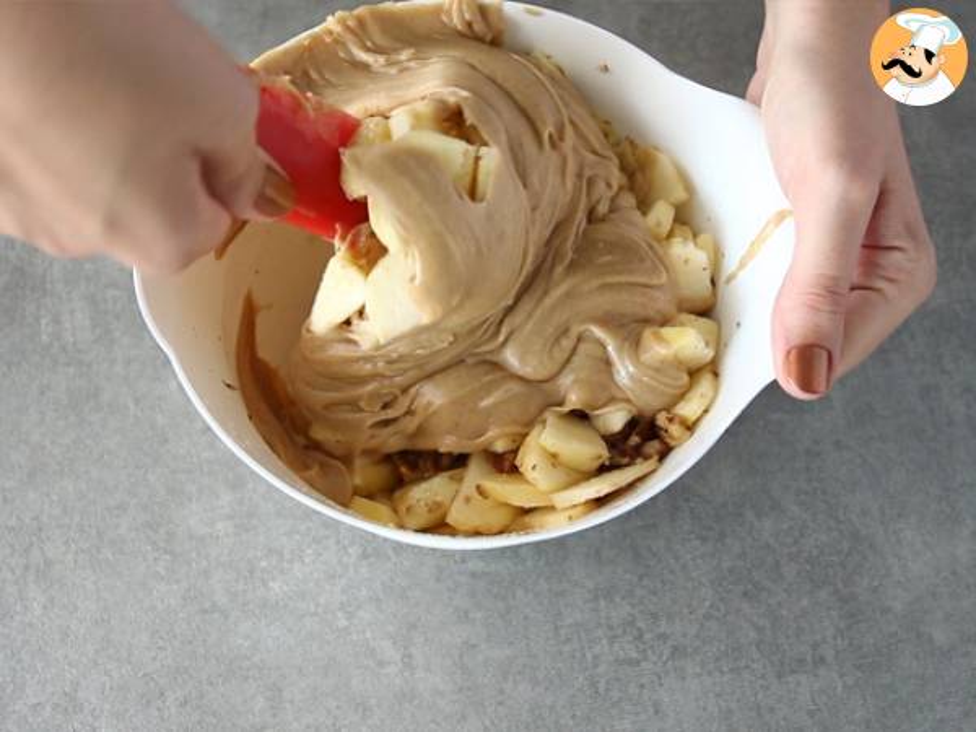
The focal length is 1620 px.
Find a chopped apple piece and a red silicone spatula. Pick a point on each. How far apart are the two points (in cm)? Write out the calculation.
Chopped apple piece: pixel (604, 485), depth ≈ 56.4 cm
Red silicone spatula: pixel (309, 158), depth ≈ 52.1 cm
Gap in the image plane ≈ 14.6 cm
Depth gap = 56.4 - 52.1 = 4.3 cm
Total distance = √(gap in the image plane² + depth gap²) = √(14.6² + 4.3²) = 15.2 cm
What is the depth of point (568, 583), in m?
0.609
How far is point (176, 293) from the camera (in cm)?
56.7
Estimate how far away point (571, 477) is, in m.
0.575
